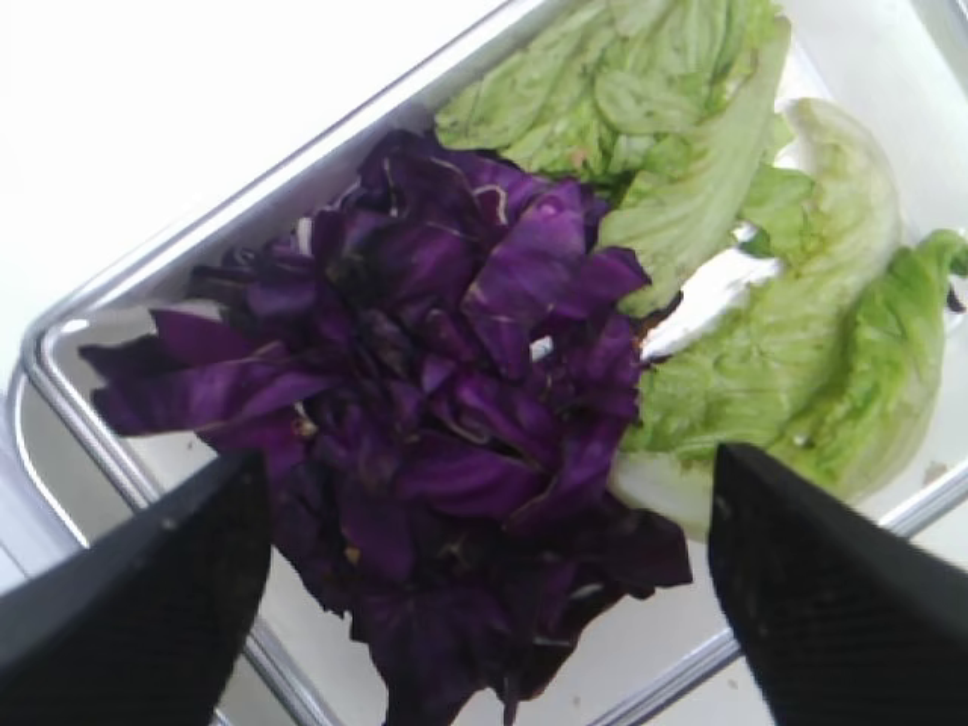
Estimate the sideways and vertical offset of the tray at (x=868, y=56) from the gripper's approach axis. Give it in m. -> right by 0.094, then up by 0.065
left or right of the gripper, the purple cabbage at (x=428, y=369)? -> left
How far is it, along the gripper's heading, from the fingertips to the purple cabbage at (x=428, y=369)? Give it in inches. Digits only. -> 2.1
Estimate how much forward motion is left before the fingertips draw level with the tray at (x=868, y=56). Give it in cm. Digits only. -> 9.2
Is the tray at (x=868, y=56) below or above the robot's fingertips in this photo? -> above
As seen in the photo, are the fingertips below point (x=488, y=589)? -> no
